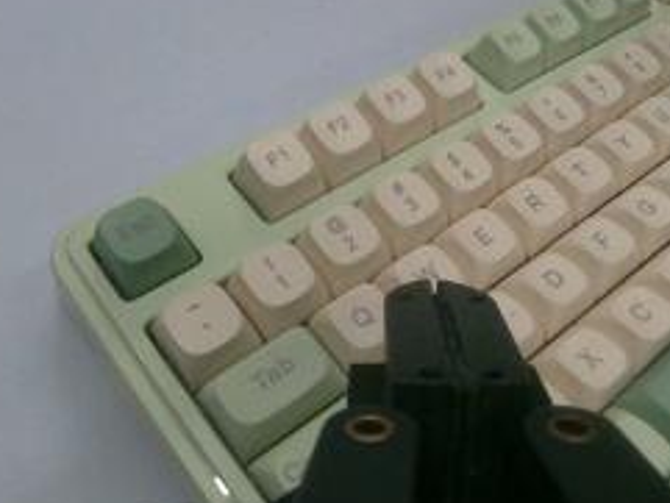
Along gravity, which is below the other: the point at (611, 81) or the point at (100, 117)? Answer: The one that's lower is the point at (100, 117).
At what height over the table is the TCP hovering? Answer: To bring its tips level with the table, the hand must descend 4.5 centimetres.
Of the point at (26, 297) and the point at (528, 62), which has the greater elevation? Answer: Of the point at (26, 297) and the point at (528, 62), the point at (528, 62) is higher.
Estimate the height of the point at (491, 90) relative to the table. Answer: Relative to the table, the height of the point at (491, 90) is 2.8 centimetres.
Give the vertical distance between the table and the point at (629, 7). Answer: The point at (629, 7) is 3.5 centimetres above the table.
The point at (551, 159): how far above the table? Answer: The point at (551, 159) is 2.7 centimetres above the table.
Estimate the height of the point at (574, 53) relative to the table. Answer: The point at (574, 53) is 3.0 centimetres above the table.
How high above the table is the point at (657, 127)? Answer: Measured up from the table, the point at (657, 127) is at 3.0 centimetres.
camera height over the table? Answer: The camera is 14.3 centimetres above the table.
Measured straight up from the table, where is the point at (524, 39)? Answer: Measured up from the table, the point at (524, 39) is at 3.8 centimetres.
